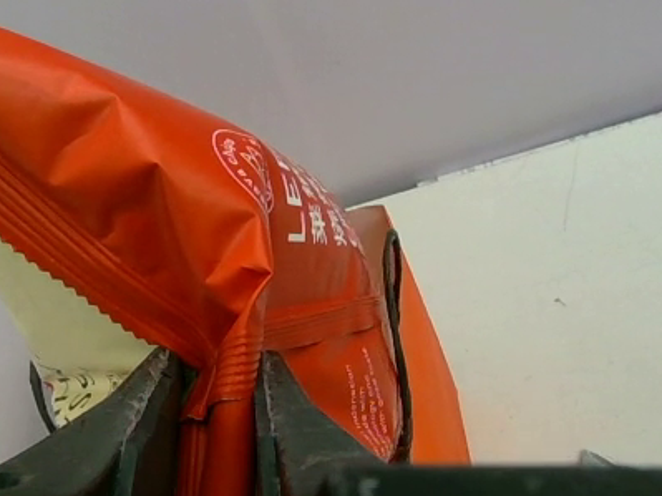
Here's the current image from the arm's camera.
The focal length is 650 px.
**Question:** Is the surface at (576, 5) more in the foreground than the surface at (116, 100)? Write 1 for yes and 0 for no.
**Answer:** 0

**Question:** Camera-to-surface at (533, 75) range?
**Answer:** about 620 millimetres

**Question:** Less than 1000 millimetres from the camera: is that where the surface at (642, 234) is? Write 1 for yes and 0 for no.
**Answer:** 1

**Question:** quick q: the surface at (151, 299) farther from cam than the surface at (467, 105)? Write 1 for yes and 0 for no.
**Answer:** 0

**Question:** How far away does the surface at (382, 47) sit from the point where this was shot?
**Answer:** about 569 millimetres

